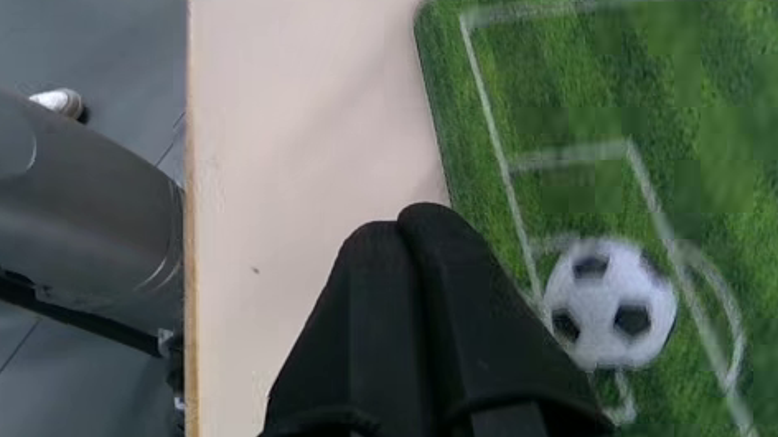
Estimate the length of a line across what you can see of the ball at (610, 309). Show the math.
True size ≈ 2.6 cm
Edge pixels: (562, 253), (654, 359)
Size in the image = √((654 − 562)² + (359 − 253)²) = 140 px
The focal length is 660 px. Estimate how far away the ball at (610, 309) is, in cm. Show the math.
Distance = focal length × true size ÷ size in the image = 660 × 2.6 ÷ 140 = 12.3 cm
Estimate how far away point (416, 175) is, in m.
0.149
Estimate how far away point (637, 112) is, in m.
0.150
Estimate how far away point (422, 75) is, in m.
0.164
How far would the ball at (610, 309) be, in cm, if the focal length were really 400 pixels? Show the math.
Distance = focal length × true size ÷ size in the image = 400 × 2.6 ÷ 140 = 7.4 cm
